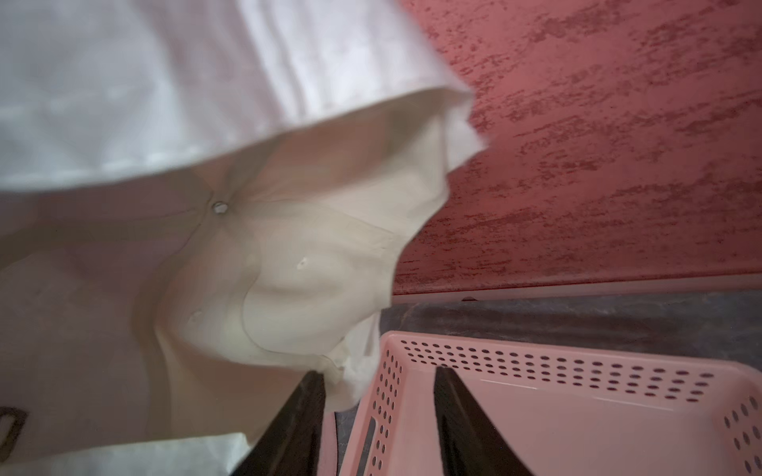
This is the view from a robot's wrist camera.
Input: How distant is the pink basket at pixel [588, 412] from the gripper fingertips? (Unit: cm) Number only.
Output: 32.6
